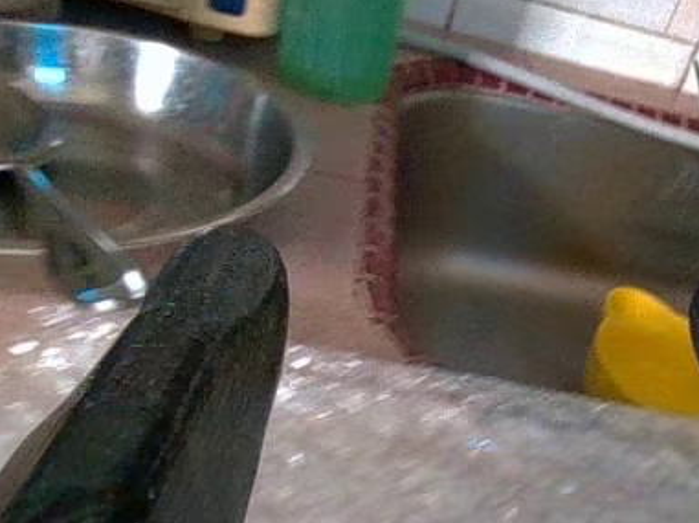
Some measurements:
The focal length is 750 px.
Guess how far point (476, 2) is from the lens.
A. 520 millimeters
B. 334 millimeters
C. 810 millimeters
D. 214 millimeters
A
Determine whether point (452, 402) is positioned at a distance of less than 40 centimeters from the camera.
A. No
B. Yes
B
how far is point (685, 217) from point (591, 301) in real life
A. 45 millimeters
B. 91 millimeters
B
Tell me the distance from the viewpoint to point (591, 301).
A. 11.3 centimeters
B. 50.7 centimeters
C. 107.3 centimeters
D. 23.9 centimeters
B
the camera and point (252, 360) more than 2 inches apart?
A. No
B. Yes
B
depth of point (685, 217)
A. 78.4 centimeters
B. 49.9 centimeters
B
